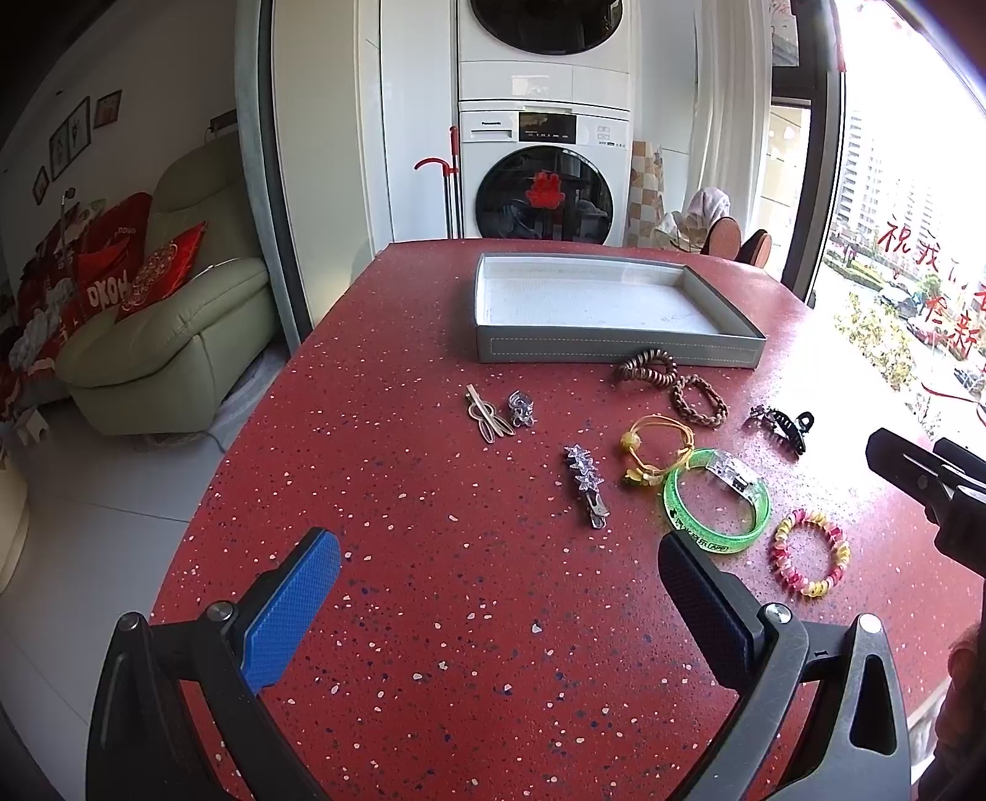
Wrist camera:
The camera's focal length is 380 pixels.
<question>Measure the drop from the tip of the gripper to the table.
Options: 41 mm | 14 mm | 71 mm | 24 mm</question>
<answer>71 mm</answer>
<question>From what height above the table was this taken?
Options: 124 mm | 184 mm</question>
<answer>184 mm</answer>
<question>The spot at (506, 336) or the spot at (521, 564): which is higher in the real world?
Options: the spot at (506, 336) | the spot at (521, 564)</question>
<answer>the spot at (506, 336)</answer>
